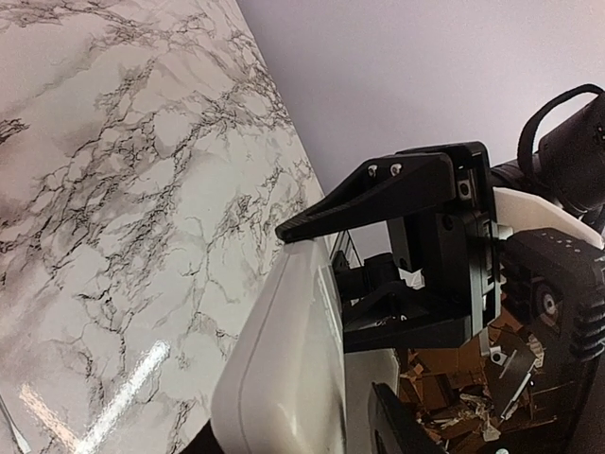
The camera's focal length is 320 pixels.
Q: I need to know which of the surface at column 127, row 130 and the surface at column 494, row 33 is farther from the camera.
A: The surface at column 494, row 33
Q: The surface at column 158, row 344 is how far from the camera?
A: 23.9 centimeters
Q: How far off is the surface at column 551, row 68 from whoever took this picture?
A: 50.3 centimeters
